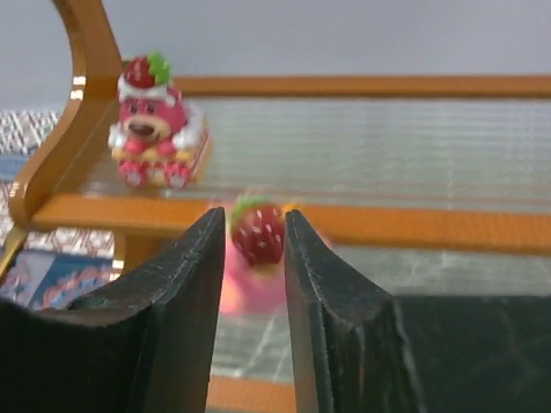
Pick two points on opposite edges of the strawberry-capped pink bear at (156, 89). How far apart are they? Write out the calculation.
Actual size ≈ 5.1 cm
Endpoints: (155, 148), (158, 53)
Apparent size = sqrt((158 - 155)^2 + (148 - 53)^2) = 95 px
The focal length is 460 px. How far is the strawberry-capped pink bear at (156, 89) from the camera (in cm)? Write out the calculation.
Distance = focal length * actual size / apparent size = 460 * 5.1 / 95 = 24.7 cm
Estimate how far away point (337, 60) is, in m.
0.541
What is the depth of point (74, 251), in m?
0.436
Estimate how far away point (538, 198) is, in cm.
42.6
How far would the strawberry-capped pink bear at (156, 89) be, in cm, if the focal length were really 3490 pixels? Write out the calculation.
Distance = focal length * actual size / apparent size = 3490 * 5.1 / 95 = 187.4 cm
